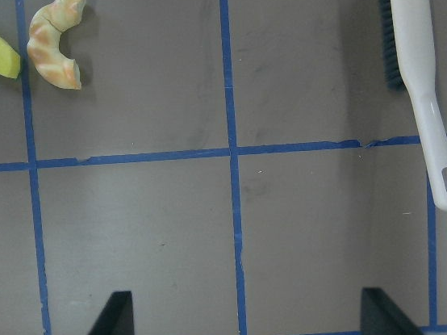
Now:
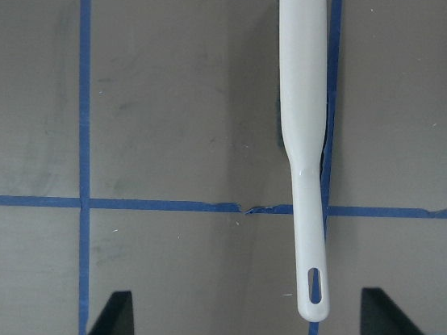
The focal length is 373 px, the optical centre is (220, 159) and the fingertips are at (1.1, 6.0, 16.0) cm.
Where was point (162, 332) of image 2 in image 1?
[305, 255]
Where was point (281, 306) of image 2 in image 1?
[403, 223]
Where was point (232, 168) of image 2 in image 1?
[351, 110]
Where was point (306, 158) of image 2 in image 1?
[424, 85]
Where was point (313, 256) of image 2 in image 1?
[444, 158]
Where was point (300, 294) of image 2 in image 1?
[436, 190]
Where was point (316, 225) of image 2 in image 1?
[441, 135]
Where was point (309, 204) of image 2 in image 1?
[433, 120]
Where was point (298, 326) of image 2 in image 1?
[417, 240]
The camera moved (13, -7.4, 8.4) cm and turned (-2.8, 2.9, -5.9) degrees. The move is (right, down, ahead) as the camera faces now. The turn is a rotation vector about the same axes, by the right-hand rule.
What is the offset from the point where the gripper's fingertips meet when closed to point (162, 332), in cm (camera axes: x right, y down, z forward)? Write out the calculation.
Match in image 1: (305, 255)
Lens distortion: small
Without the rotation = (305, 255) rotated by (2.8, -2.9, 5.9) degrees = (275, 242)
Parallax in x = 275 - 162 = 113 px
Pixels from centre = 275 - 220 = 55 px
Depth = (focal length * move right - pixels from centre * move ahead) / parallax = (373 * 13 - 55 * 8.4) / 113 = (4849 - 462) / 113 = 4387 / 113 = 38.8 cm
Right of the camera = (x - centre x) * depth / focal length = (162 - 220) * 38.8 / 373 = -6.0 cm
Down from the camera = (y - centre y) * depth / focal length = (332 - 159) * 38.8 / 373 = 18.0 cm
Offset = (right, down, depth) - fingertips = (-6.0, 18.0, 38.8) - (1.1, 6.0, 16.0) = (-7.1, 12.0, 22.8) cm
Between the fingers? no
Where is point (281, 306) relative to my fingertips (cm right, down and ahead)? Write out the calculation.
Match in image 1: (403, 223)
Lens distortion: small
Without the rotation = (403, 223) rotated by (2.8, -2.9, 5.9) degrees = (372, 220)
Parallax in x = 372 - 281 = 91 px
Pixels from centre = 372 - 220 = 152 px
Depth = (focal length * move right - pixels from centre * move ahead) / parallax = (373 * 13 - 152 * 8.4) / 91 = (4849 - 1276.8) / 91 = 3572.2 / 91 = 39.3 cm
Right of the camera = (x - centre x) * depth / focal length = (281 - 220) * 39.3 / 373 = 6.4 cm
Down from the camera = (y - centre y) * depth / focal length = (306 - 159) * 39.3 / 373 = 15.5 cm
Offset = (right, down, depth) - fingertips = (6.4, 15.5, 39.3) - (1.1, 6.0, 16.0) = (5.3, 9.5, 23.3) cm
Between the fingers? no
